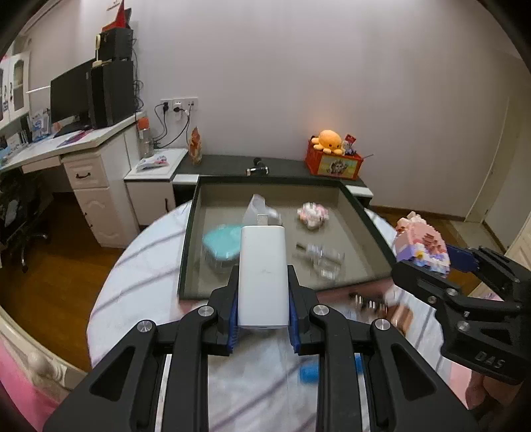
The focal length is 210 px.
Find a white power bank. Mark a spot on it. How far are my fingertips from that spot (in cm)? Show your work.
Where the fingertips would meet: at (260, 272), depth ≈ 13.1 cm
White power bank: at (263, 276), depth ≈ 9.1 cm
Forward = object depth - fingertip depth = 9.1 - 13.1 = -4.0 cm
Right of the fingertips ≈ 0.1 cm
Down from the fingertips ≈ -0.9 cm
Distance = √(forward² + right² + down²) = √((-4.0)² + 0.1² + (-0.9)²) = 4.1 cm
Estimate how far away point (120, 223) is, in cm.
96.9
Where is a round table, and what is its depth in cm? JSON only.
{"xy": [139, 276], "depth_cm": 24.0}
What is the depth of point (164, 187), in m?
1.01
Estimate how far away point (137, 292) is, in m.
0.22
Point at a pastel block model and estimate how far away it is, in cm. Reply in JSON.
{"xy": [420, 244], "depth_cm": 10.7}
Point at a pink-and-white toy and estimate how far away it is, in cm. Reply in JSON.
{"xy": [312, 213], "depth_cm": 34.1}
